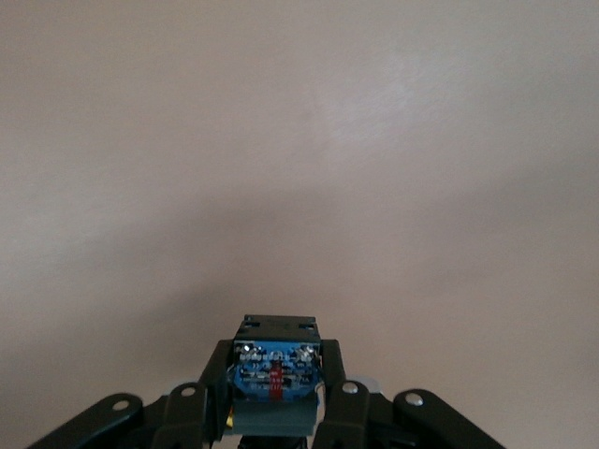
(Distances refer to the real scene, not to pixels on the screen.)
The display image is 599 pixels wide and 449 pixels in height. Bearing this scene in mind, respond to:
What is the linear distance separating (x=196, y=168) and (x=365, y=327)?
0.223 m

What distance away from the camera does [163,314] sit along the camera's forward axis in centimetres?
35.4

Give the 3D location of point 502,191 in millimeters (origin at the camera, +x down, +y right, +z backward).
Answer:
(-33, 188, -338)

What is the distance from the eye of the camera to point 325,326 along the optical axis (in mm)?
358

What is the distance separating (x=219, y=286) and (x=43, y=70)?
0.807ft

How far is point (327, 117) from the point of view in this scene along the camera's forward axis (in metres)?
0.324

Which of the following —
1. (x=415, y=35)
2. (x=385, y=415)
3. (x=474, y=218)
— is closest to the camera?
(x=385, y=415)

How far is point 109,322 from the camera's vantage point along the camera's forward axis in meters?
0.355

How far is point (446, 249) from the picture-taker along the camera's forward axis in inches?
13.65

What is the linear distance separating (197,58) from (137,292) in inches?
8.83

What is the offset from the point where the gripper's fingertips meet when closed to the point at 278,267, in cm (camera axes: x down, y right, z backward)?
(-2.0, -1.2, -18.4)

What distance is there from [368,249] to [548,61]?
0.758 ft

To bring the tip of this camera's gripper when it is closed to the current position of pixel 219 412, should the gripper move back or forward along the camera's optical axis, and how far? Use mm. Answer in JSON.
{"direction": "back", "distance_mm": 38}

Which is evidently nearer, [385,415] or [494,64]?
[385,415]

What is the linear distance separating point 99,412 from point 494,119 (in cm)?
35.6

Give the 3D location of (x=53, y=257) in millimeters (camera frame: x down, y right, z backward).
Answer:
(30, -237, -342)

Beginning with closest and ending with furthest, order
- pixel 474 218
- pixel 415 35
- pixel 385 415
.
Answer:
pixel 385 415
pixel 415 35
pixel 474 218

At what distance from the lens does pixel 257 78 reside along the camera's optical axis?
31.7 cm

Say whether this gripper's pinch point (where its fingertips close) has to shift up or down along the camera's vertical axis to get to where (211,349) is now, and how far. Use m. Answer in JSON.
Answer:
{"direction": "down", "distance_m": 0.064}

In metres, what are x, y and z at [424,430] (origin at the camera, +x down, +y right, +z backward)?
(0.054, 0.033, -0.095)

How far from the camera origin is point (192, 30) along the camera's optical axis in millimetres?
309

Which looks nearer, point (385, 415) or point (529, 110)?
point (385, 415)

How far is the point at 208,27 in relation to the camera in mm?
309

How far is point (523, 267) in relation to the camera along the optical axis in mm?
351

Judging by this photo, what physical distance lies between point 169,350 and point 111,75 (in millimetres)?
263

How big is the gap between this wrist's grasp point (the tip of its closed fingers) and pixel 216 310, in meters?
0.205

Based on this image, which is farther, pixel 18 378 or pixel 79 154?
pixel 18 378
